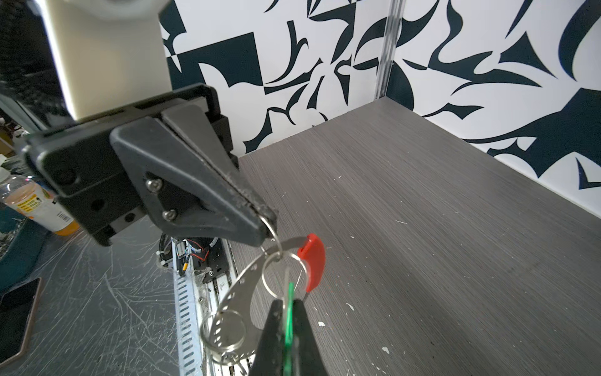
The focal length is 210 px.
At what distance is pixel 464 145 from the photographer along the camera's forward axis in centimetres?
60.4

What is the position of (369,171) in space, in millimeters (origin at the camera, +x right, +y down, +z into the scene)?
(231, -48, 585)

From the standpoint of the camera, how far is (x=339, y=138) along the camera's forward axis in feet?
2.286

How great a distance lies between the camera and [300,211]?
53.1 cm

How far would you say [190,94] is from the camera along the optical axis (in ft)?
0.463

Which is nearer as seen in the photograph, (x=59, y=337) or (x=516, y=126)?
(x=59, y=337)

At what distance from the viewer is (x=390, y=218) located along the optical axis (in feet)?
1.590

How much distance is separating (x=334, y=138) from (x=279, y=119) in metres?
0.212

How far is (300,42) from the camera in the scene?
635 millimetres

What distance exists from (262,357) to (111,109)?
0.432 ft

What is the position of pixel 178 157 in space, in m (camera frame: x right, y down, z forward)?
(-0.050, -0.014, 0.098)

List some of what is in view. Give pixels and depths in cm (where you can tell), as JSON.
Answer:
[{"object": "keyring", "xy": [292, 242]}, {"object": "green-tagged key", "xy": [290, 290]}, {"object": "table", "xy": [423, 227], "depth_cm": 45.9}, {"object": "red sleeve", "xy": [312, 261]}]

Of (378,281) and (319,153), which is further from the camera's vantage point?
(319,153)

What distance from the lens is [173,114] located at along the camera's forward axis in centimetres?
11.2

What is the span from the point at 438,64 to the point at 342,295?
68.8 centimetres

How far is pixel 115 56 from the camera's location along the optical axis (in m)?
0.101

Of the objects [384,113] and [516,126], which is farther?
[384,113]

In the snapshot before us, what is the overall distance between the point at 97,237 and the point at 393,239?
480 millimetres
